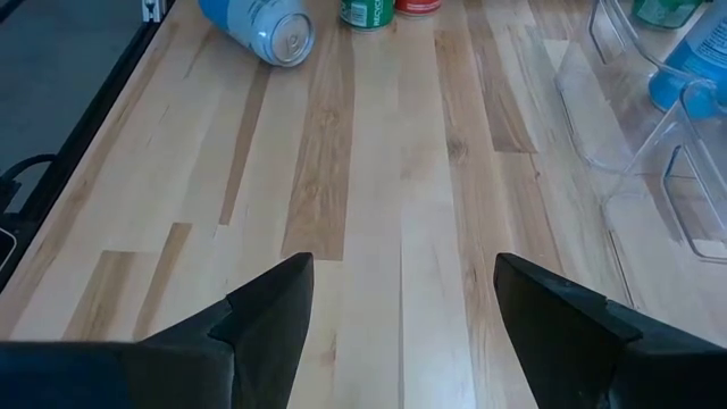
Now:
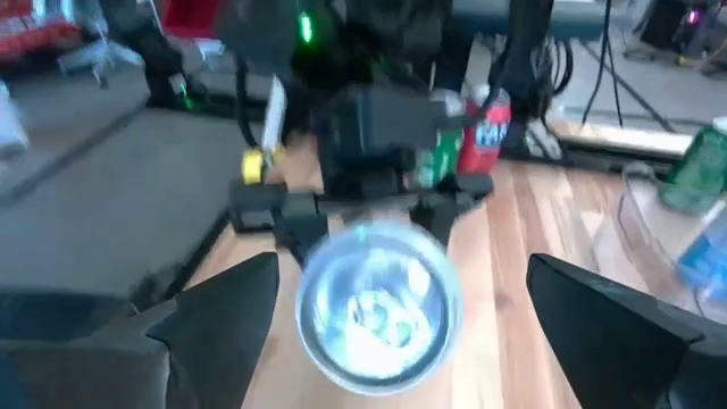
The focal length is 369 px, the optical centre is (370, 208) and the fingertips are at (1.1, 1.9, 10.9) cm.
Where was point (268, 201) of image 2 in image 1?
out of view
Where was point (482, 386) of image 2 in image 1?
[435, 240]
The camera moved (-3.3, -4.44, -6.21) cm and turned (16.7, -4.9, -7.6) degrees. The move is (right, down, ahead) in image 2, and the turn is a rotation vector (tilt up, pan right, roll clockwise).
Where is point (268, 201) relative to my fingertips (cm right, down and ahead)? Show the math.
In image 1: out of view, so can't triangulate
Depth ≈ 21.4 cm
Right of the camera = (x - centre x) · depth / focal length = (268 - 370) · 21.4 / 369 = -5.9 cm
Down from the camera = (y - centre y) · depth / focal length = (201 - 208) · 21.4 / 369 = -0.4 cm
From the fingertips = (right, down, depth) - fingertips = (-5.9, -0.4, 21.4) - (1.1, 1.9, 10.9) = (-7.0, -2.3, 10.5) cm
Is that point where the fingertips would close? no
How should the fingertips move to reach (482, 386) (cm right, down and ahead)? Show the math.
In image 1: (435, 240)
Lens distortion: small
With the camera's turn undone = (435, 240) rotated by (-16.7, 4.9, 7.6) degrees = (462, 368)
Parallax in x = 462 - 482 = -20 px
Pixels from centre = 462 - 370 = 92 px
Depth = (focal length · move right - pixels from centre · move ahead) / parallax = (369 · (-3.3) - 92 · (-6.21)) / (-20) = (-1217.7 - (-571.32)) / (-20) = -646.38 / (-20) = 32.3 cm
Right of the camera ≈ 9.8 cm
Down from the camera ≈ 15.8 cm
From the fingertips = (right, down, depth) - fingertips = (9.8, 15.8, 32.3) - (1.1, 1.9, 10.9) = (8.7, 13.9, 21.4) cm
Is that point where the fingertips would close? no
